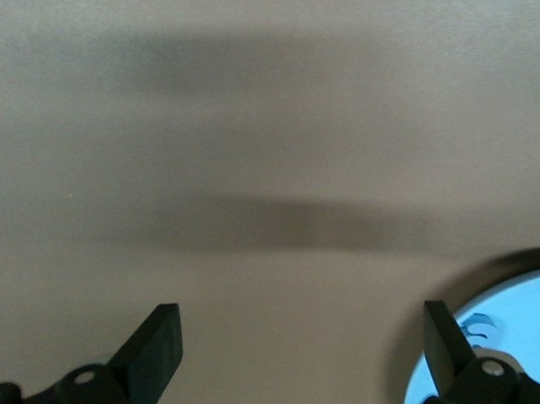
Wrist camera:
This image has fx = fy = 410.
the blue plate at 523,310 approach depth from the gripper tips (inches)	2.8
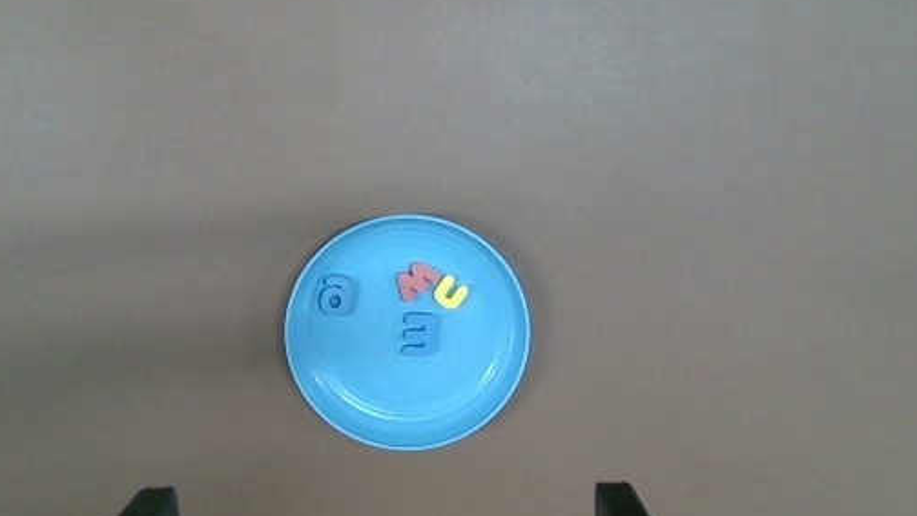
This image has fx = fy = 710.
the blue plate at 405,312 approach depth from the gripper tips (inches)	16.4
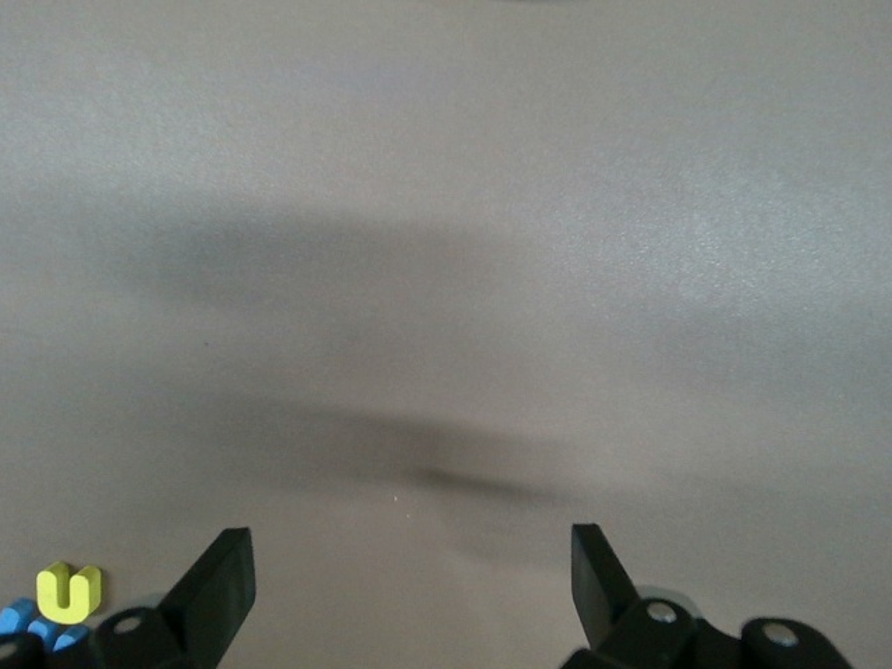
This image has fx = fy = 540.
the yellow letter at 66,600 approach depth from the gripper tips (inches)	2.6
